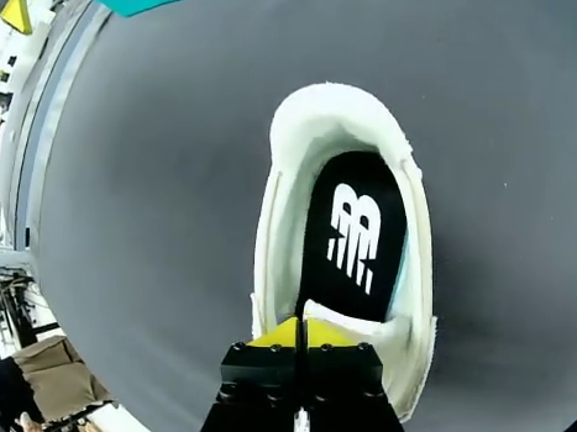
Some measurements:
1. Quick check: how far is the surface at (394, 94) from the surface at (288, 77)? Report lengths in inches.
Best guess: 3.6 in.
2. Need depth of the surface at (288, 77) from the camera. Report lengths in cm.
The depth is 20.2 cm.
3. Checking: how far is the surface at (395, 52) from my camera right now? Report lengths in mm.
Estimated at 173 mm.
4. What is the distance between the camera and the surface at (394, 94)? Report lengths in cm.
Maybe 17.4 cm.
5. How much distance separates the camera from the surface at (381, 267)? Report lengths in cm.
Around 13.2 cm.
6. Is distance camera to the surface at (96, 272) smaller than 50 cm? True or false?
True
